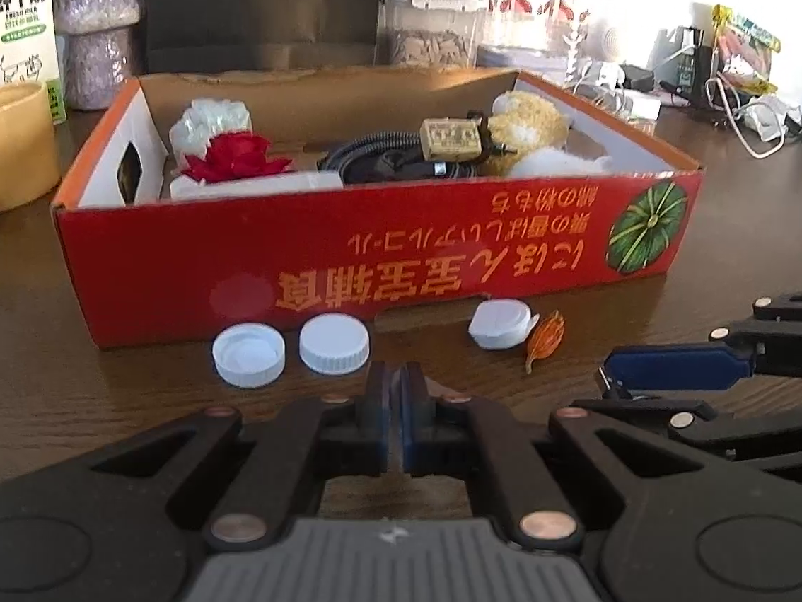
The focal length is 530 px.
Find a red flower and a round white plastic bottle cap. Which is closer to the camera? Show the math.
Red flower: pixel (235, 155), depth ≈ 27.7 cm
Round white plastic bottle cap: pixel (334, 341), depth ≈ 21.7 cm
Depths: 21.7 < 27.7
Closer: round white plastic bottle cap
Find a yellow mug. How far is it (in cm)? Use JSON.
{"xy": [0, 149], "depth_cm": 28.6}
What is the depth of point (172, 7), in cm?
48.9
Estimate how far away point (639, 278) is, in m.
0.294
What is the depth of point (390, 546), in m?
0.056
